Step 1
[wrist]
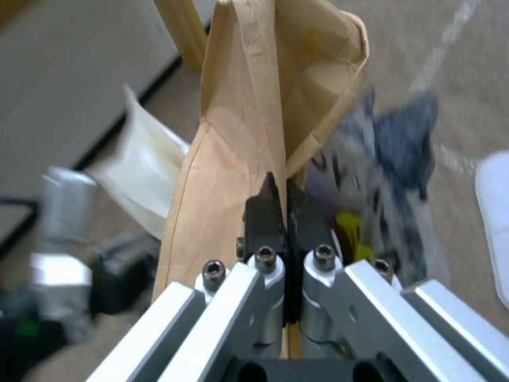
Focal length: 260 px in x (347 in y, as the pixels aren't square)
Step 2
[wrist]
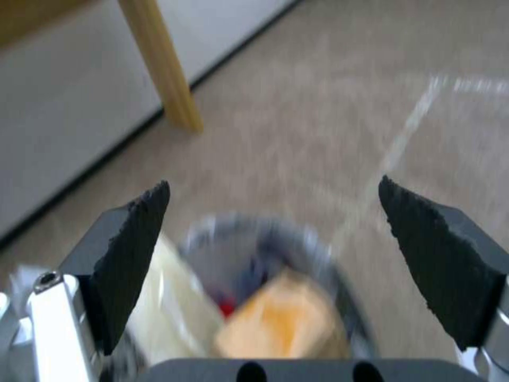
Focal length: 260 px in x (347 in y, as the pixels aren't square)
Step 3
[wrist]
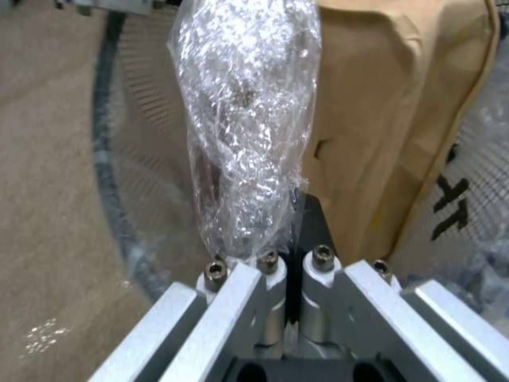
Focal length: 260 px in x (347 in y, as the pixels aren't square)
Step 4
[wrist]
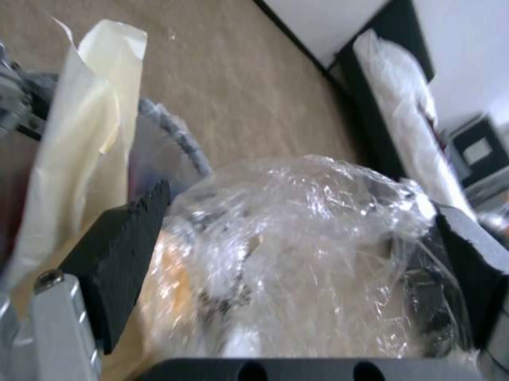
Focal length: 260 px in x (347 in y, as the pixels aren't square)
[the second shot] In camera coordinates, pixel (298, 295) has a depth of 0.258 m.
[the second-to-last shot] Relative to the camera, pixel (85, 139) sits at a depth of 0.687 m.
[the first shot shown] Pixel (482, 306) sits 0.455 m from the camera.
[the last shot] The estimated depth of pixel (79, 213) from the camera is 0.221 m.
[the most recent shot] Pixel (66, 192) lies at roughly 0.206 m from the camera.
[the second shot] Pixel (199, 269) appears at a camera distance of 0.301 m.
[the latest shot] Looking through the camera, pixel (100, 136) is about 0.206 m away.
